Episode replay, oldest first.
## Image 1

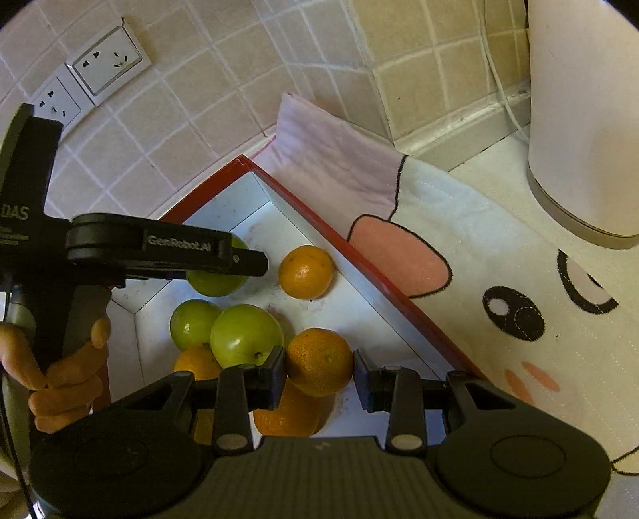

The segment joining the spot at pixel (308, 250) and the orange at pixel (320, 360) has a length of 106 mm.
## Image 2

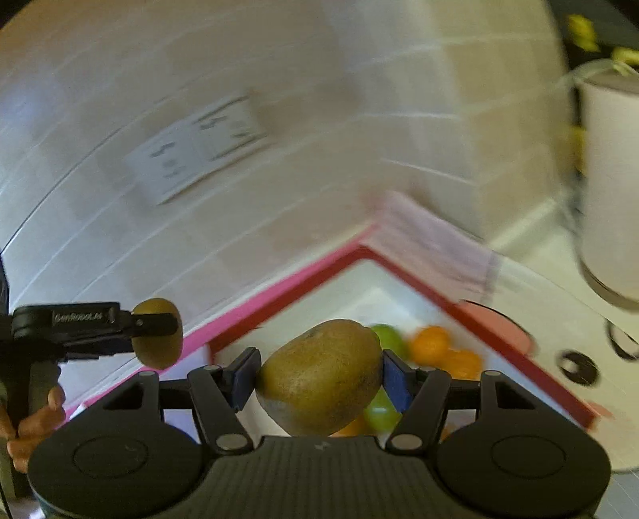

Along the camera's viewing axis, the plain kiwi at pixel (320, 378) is 111 mm out.
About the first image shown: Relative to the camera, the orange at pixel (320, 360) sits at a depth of 126 mm.
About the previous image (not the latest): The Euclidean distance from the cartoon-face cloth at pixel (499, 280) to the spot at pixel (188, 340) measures 225 mm.
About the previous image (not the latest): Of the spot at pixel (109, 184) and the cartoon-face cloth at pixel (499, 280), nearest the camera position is the cartoon-face cloth at pixel (499, 280).
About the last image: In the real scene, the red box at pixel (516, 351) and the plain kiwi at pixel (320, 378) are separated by 151 mm, point to point.
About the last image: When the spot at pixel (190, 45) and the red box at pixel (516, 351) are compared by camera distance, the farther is the spot at pixel (190, 45).
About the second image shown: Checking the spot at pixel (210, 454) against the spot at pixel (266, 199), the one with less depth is the spot at pixel (210, 454).
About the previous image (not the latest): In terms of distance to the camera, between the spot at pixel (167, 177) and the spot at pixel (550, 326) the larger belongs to the spot at pixel (167, 177).
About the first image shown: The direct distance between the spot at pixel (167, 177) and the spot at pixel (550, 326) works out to 443 mm.
